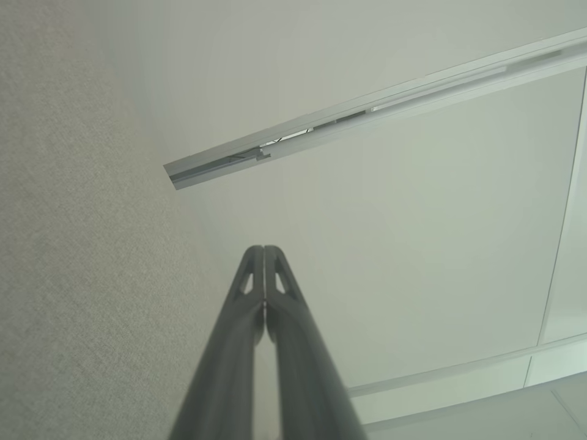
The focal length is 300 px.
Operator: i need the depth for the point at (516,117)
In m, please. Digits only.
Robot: 0.660
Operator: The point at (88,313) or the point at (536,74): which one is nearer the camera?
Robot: point at (88,313)
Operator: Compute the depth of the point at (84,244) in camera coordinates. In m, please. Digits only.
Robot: 0.197
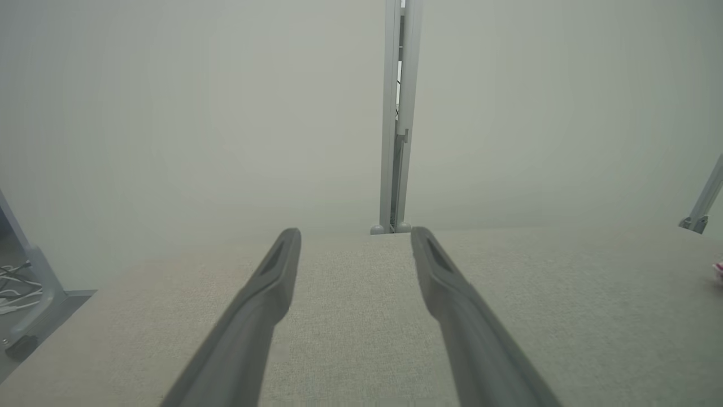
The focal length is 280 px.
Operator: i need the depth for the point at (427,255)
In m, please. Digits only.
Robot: 0.091
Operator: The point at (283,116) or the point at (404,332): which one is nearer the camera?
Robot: point at (404,332)
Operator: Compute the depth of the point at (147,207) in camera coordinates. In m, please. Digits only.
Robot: 0.720
